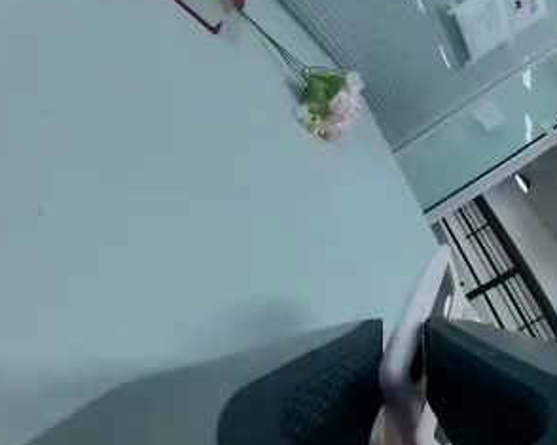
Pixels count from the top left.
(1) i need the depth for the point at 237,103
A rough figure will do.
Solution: 0.33 meters
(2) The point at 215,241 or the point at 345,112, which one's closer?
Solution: the point at 215,241
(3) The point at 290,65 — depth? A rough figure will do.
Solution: 0.55 meters
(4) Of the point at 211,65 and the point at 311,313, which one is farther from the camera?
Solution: the point at 211,65
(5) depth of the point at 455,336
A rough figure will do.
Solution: 0.08 meters
